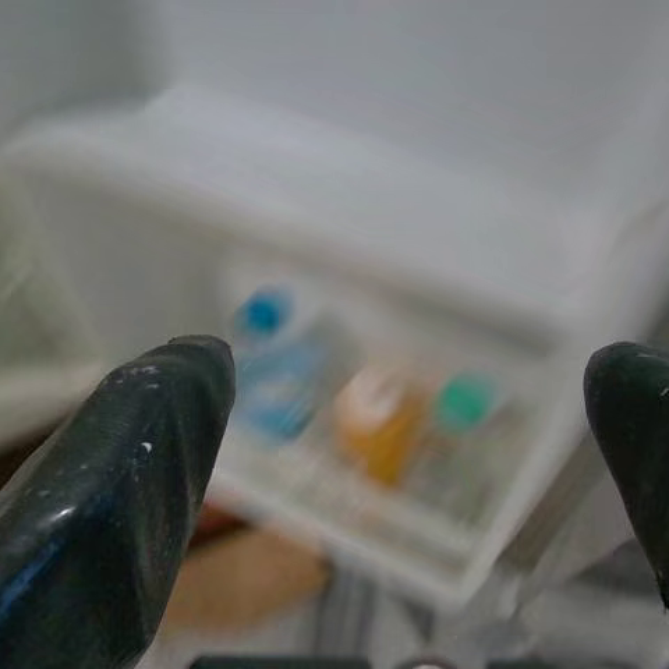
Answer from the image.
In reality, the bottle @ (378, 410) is 64 millimeters wide.
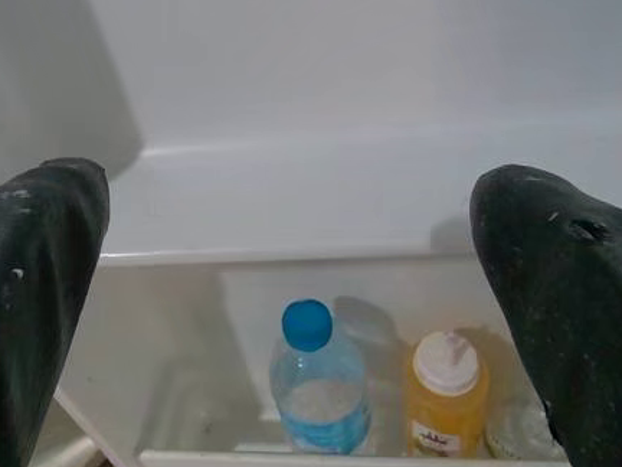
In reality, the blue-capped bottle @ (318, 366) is 63 millimeters wide.
